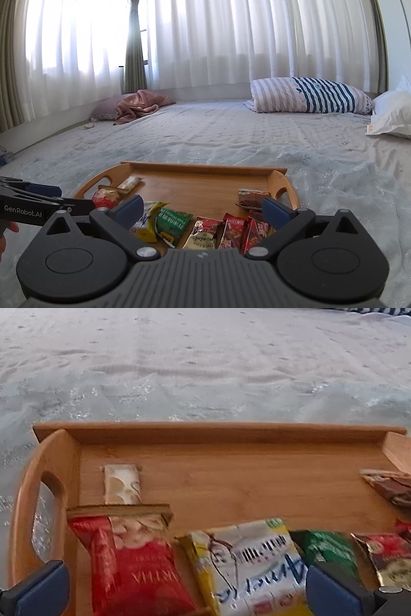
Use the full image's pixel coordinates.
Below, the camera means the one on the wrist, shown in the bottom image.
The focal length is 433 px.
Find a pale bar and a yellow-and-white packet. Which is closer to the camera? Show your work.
Pale bar: pixel (122, 483), depth: about 29.8 cm
Yellow-and-white packet: pixel (252, 578), depth: about 23.3 cm
Depths: 23.3 < 29.8
Closer to the camera: yellow-and-white packet
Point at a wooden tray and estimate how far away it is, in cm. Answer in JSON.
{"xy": [54, 468], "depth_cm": 29.6}
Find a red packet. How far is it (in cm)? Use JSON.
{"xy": [130, 566], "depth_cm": 20.9}
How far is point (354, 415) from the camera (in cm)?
46.2
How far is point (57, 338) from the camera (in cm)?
65.4
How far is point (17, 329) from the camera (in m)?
0.696
